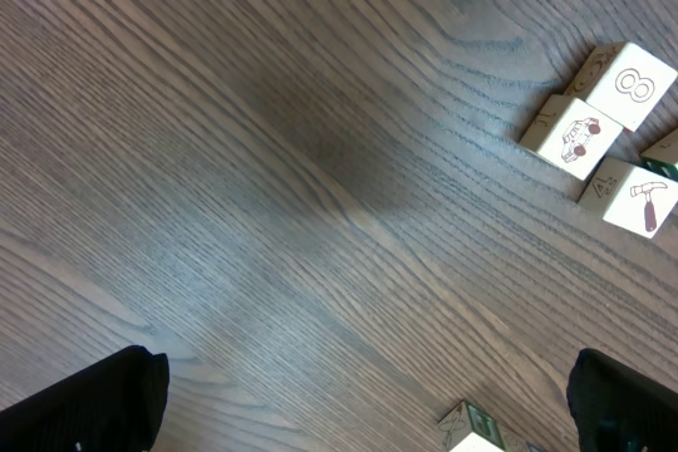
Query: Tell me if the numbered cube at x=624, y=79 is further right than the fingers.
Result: yes
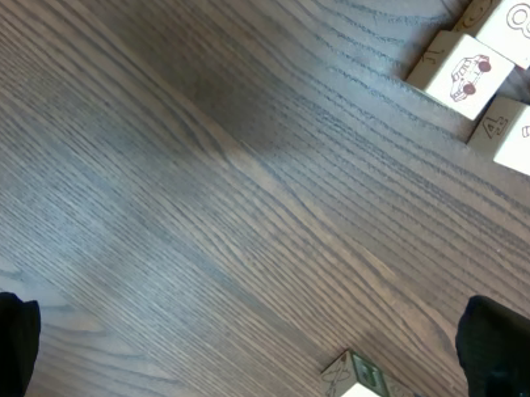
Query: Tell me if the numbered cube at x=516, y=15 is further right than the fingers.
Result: yes
